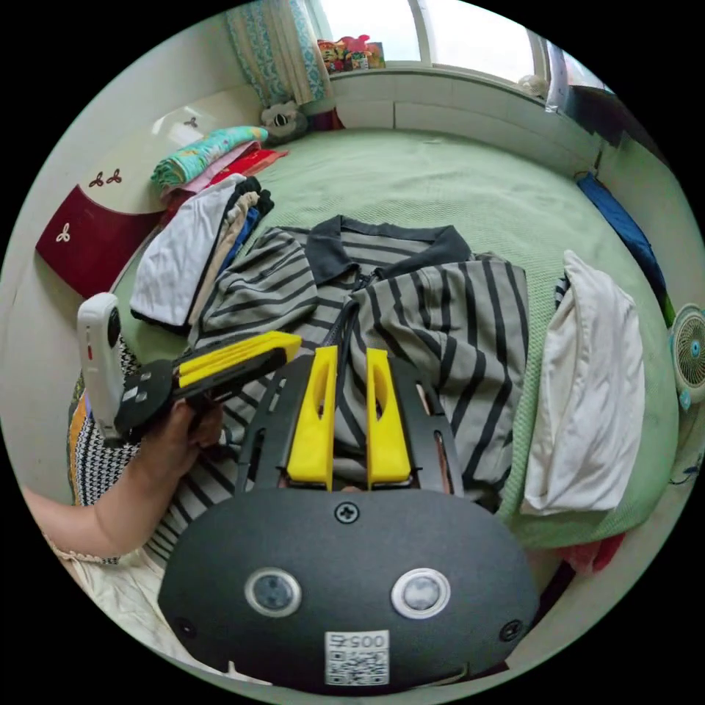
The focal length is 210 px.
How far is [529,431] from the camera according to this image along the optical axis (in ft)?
0.567

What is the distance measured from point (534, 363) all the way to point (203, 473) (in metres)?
0.480

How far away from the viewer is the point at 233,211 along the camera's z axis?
0.319 m

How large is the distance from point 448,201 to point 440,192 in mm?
47

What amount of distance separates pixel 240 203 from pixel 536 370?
59.4 centimetres

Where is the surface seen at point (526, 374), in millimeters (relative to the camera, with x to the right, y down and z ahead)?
(208, 22, 197)

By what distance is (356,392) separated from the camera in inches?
8.61

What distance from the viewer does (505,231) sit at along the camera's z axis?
0.287 metres

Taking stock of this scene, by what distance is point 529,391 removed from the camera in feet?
0.624

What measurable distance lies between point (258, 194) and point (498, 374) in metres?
0.579

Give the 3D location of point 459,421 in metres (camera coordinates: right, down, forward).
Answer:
(0.104, 0.064, 0.183)

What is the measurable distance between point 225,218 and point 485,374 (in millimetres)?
516

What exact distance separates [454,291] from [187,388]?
297 millimetres

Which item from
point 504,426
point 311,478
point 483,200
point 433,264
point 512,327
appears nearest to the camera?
point 311,478

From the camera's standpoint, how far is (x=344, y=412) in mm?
211

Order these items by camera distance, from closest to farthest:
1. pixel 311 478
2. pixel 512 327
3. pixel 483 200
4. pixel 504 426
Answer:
pixel 311 478 < pixel 504 426 < pixel 512 327 < pixel 483 200

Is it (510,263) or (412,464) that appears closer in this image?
(412,464)

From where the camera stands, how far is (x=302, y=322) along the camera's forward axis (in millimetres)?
285

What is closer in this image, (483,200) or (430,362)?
(430,362)

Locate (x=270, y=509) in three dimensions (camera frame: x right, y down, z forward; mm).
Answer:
(-23, 41, 44)

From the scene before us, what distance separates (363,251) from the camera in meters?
0.313

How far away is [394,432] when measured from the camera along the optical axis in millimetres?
73
